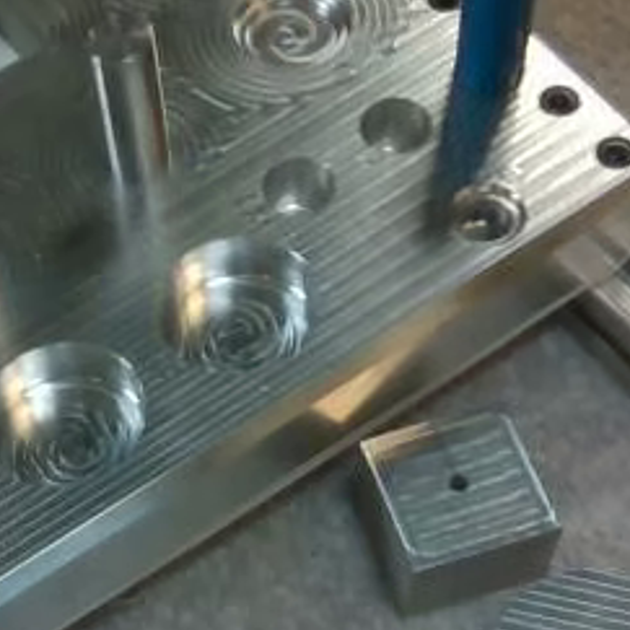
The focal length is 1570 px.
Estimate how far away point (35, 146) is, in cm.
42.2
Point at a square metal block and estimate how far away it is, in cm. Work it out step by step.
Location: (460, 517)
Opposite edges: (434, 425), (482, 595)
Apparent size = sqrt((482 - 434)^2 + (595 - 425)^2) = 177 px
Physical size: about 4.5 cm
Depth = focal length * physical size / apparent size = 1570 * 4.5 / 177 = 39.9 cm
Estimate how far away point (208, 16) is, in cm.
43.6
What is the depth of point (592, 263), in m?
0.416
